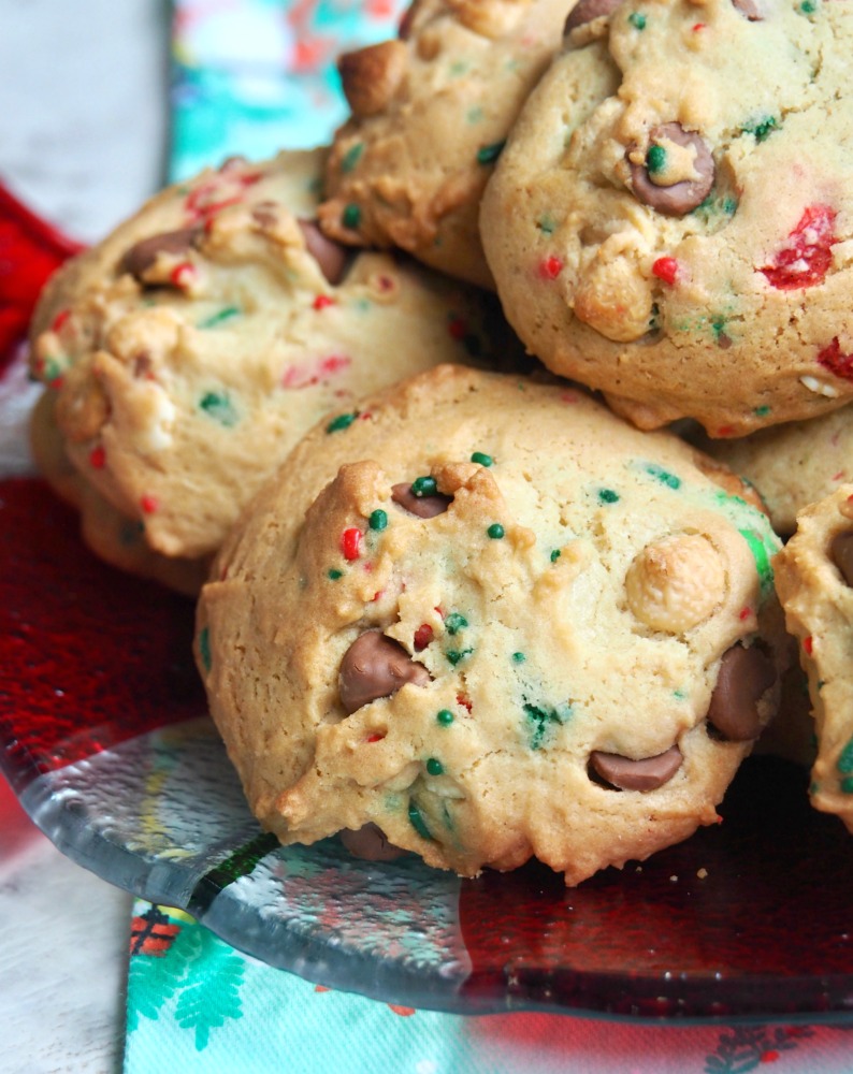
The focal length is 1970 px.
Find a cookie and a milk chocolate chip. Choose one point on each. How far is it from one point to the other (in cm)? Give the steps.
Cookie: at (492, 633), depth ~ 21.1 cm
Milk chocolate chip: at (740, 693), depth ~ 21.2 cm
Difference across the image ~ 2.8 cm
Depth difference = 21.2 - 21.1 = 0.1 cm
Distance = sqrt(difference across the image**2 + depth difference**2) = sqrt(2.8**2 + 0.1**2) = 2.8 cm
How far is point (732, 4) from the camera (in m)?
0.220
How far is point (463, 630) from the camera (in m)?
0.211
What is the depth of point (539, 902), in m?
0.213
